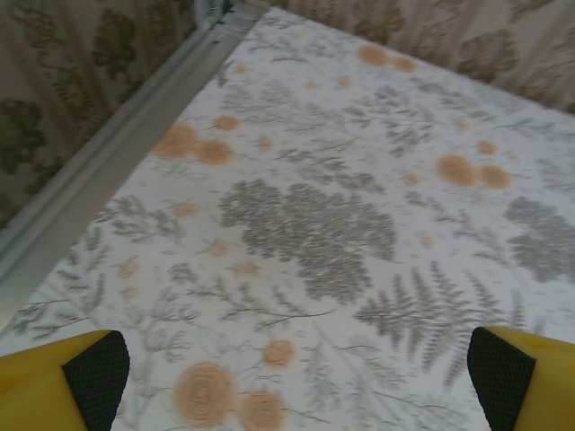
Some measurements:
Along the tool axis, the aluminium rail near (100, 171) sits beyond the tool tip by 22.8 centimeters.
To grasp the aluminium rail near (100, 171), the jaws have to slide left.
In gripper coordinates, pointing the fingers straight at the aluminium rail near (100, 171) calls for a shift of 17.3 centimeters to the left and 2.9 centimeters down.
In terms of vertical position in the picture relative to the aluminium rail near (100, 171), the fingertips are further down.
